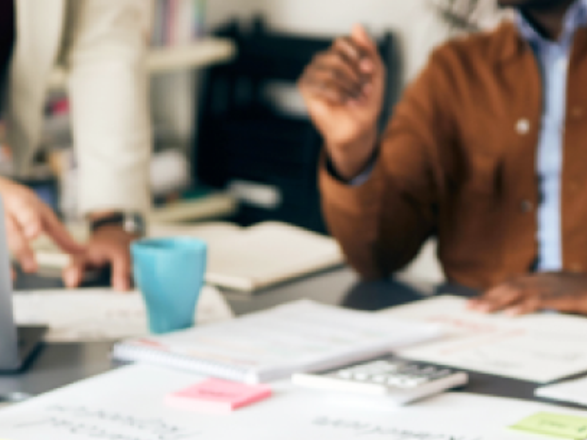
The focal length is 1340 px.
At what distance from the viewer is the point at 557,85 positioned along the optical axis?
2147 mm

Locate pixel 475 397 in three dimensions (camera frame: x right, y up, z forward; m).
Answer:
(0.18, -0.18, 1.32)

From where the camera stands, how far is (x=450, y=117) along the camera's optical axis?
7.13 ft

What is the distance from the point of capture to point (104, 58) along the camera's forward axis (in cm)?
232

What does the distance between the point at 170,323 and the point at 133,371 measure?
0.14 m

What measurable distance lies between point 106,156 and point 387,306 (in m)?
0.76

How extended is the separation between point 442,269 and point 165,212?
1.34 metres

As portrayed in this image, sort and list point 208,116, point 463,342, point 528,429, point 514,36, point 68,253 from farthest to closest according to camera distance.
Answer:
point 208,116, point 514,36, point 68,253, point 463,342, point 528,429

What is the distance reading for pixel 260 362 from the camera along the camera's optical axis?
138 cm

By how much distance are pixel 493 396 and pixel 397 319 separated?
280mm

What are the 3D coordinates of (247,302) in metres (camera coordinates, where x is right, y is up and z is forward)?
(-0.06, -0.11, 1.75)

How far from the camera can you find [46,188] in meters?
3.16

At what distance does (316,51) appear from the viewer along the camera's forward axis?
3.53 meters

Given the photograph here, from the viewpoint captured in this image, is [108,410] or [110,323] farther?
[110,323]

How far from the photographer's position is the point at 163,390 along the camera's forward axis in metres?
1.35

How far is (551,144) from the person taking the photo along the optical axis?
2.13 meters

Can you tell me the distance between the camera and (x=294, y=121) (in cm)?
350

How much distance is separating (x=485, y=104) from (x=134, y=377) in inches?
37.9

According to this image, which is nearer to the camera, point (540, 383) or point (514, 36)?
point (540, 383)

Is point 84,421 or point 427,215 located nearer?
point 84,421

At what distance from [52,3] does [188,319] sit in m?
0.89

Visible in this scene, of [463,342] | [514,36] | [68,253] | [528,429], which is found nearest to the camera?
[528,429]

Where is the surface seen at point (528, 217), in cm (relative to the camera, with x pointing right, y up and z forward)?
(37, 0, 212)
